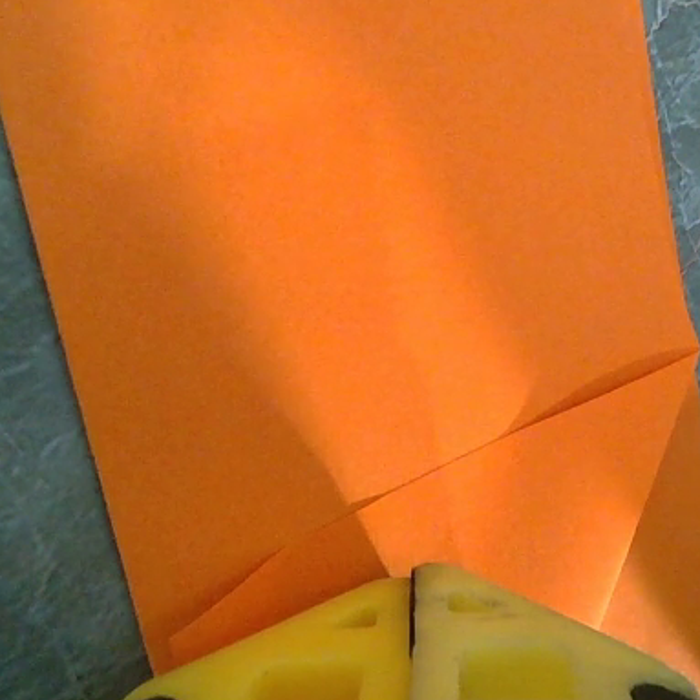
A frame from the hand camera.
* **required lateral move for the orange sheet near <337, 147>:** Left
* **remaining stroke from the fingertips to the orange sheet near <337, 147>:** 0.021 meters
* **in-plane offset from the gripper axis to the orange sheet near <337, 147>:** 0.011 meters left and 0.055 meters up
